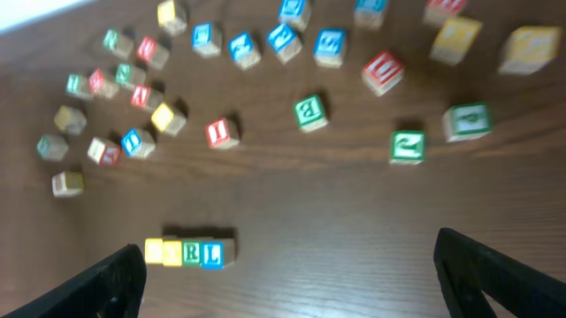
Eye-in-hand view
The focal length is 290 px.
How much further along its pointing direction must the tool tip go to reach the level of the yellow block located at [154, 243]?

0.226 m

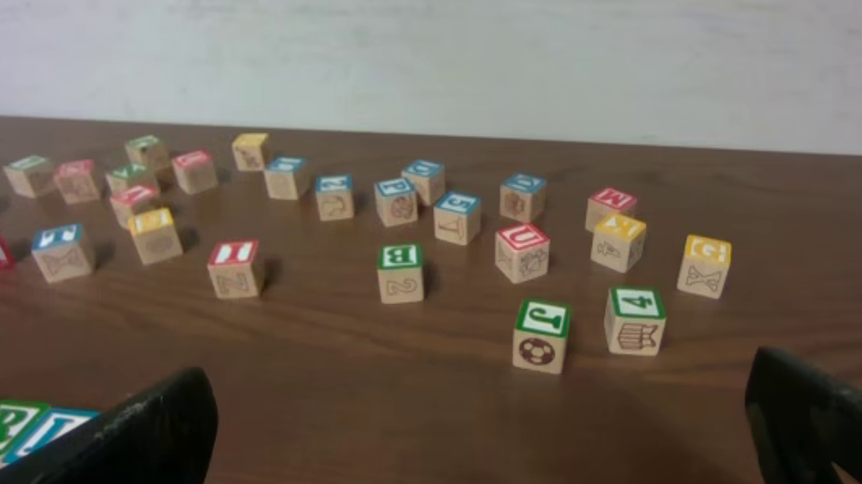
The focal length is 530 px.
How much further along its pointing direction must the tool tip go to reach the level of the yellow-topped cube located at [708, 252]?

0.255 m

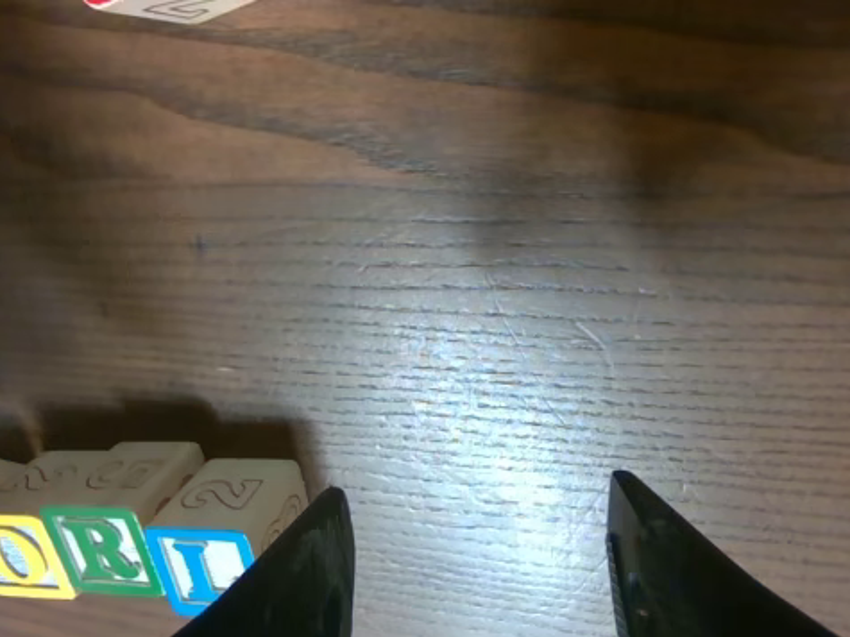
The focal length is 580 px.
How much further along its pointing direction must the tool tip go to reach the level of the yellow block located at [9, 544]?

0.046 m

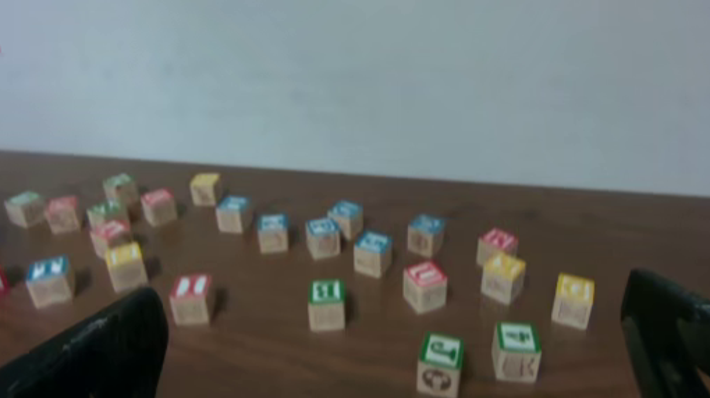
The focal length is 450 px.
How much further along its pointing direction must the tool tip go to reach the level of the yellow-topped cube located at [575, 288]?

0.241 m

